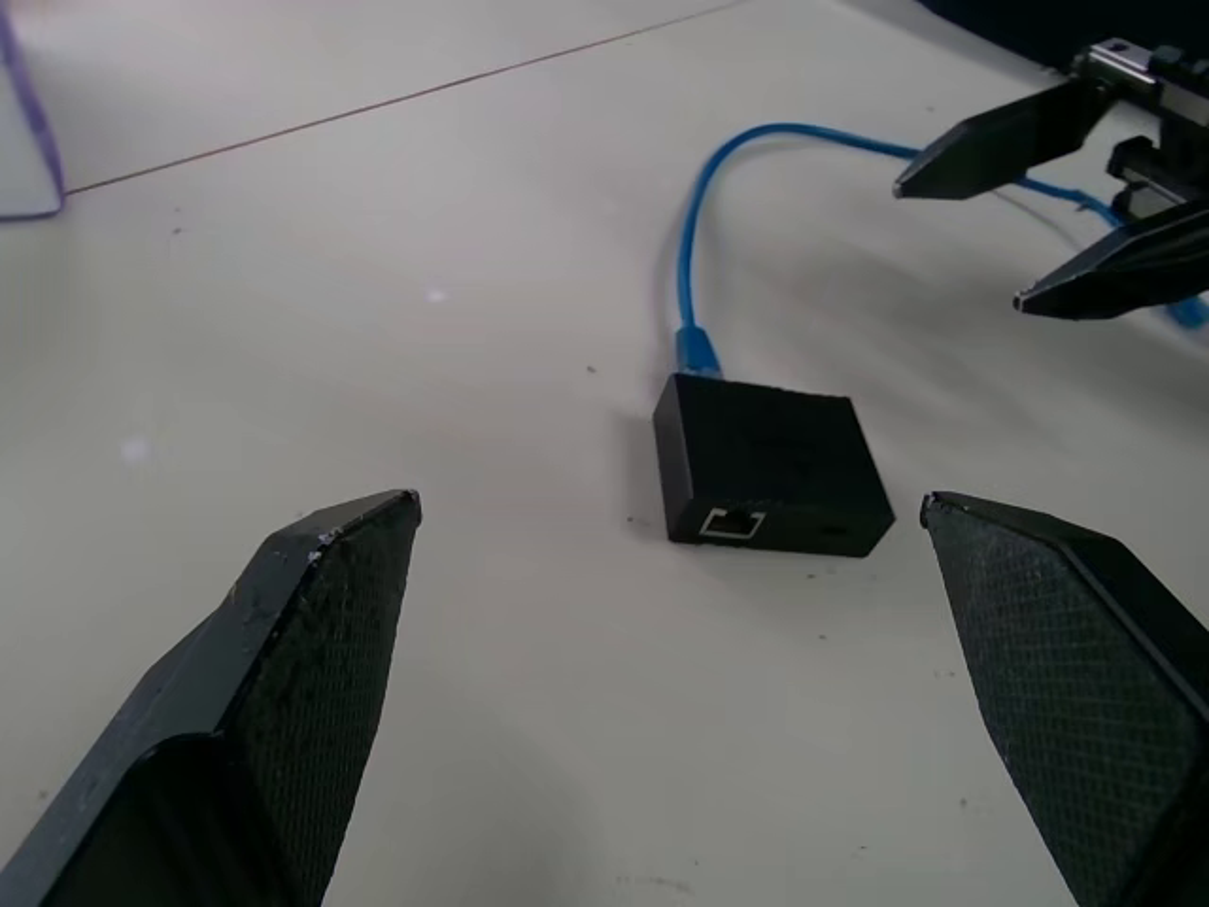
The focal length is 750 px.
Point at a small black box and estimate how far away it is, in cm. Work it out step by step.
Pixel: (766, 467)
Edges: (658, 456), (876, 474)
Apparent size = sqrt((876 - 658)^2 + (474 - 456)^2) = 219 px
Physical size ≈ 5.5 cm
Depth = focal length * physical size / apparent size = 750 * 5.5 / 219 = 18.8 cm
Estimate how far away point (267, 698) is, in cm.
6.1
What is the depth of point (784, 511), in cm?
17.7
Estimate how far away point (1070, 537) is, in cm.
7.5
